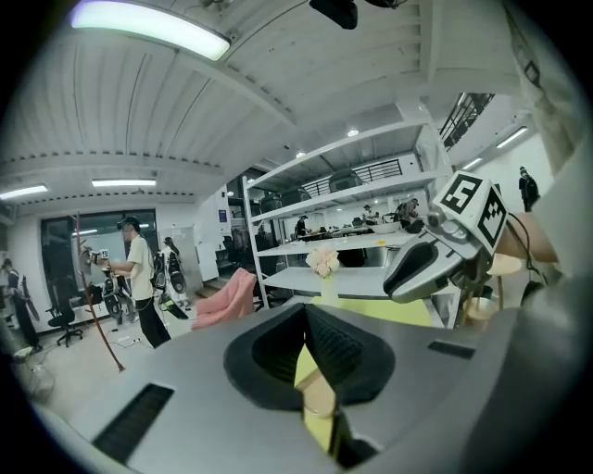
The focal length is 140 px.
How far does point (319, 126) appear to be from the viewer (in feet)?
5.342

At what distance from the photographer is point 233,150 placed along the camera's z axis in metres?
2.193

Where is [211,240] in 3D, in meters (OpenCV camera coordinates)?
(-2.736, 0.115, 3.921)

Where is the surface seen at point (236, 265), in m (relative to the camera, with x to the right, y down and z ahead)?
(-2.078, 0.945, 4.317)

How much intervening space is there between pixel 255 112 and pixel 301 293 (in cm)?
284.2

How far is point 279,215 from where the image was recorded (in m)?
1.521

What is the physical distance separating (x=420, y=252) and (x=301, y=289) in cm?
127.8

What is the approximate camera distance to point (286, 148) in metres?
5.514

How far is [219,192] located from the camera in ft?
14.195

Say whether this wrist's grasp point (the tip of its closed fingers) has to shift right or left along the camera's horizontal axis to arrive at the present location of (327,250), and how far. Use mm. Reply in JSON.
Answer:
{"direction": "right", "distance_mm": 95}

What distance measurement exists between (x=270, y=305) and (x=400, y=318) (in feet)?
6.762

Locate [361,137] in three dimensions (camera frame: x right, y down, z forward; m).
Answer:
(0.487, -0.784, 0.917)

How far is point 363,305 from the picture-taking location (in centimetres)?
64.4

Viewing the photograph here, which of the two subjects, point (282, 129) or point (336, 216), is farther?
point (336, 216)

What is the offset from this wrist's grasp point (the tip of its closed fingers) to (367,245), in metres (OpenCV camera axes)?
(0.503, 0.017, 0.892)

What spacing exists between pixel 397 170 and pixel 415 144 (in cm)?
585.2

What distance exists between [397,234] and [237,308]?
1.475 meters

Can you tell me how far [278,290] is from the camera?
226.0cm

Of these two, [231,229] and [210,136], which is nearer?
[210,136]

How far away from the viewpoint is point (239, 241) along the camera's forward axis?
15.450ft

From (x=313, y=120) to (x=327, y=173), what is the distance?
819mm

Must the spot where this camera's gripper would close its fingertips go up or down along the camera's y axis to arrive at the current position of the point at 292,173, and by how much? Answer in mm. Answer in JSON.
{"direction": "up", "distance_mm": 758}

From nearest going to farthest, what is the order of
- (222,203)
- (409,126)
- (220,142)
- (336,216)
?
(409,126) → (220,142) → (222,203) → (336,216)

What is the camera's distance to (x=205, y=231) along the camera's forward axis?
148.79 inches

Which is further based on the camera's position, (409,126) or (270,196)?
(270,196)

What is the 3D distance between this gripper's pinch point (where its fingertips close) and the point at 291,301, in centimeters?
212.6

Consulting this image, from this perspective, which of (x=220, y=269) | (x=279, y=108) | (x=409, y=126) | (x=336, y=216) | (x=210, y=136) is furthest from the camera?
(x=336, y=216)
